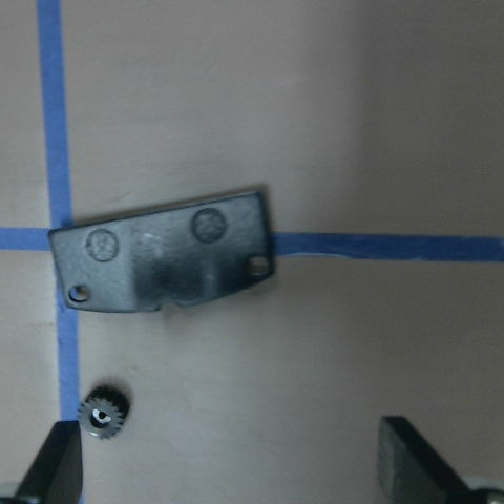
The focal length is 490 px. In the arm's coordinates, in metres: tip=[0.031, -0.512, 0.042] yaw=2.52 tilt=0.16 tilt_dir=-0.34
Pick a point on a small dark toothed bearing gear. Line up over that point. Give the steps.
Small dark toothed bearing gear: at (103, 412)
Where the gripper would land: (236, 366)
Offset right in the picture: about -0.060 m
Offset up in the picture: about -0.022 m
Picture right, in the arm's axes = (cos(yaw), sin(yaw)) = (cos(2.52), sin(2.52)) = (-0.813, 0.582)
Picture up, in the arm's axes = (-sin(yaw), cos(yaw)) = (-0.582, -0.813)
Move = offset right * picture right + offset up * picture up = -0.060 * (-0.813, 0.582) + (-0.022) * (-0.582, -0.813) = (0.062, -0.017) m
New position = tip + move = (0.031, -0.512) + (0.062, -0.017) = (0.093, -0.529) m
Distance to move = sqrt(0.062^2 + (-0.017)^2) = 0.064 m
Lined up to begin with (within 0.02 m)? 0.064 >= 0.02, so no
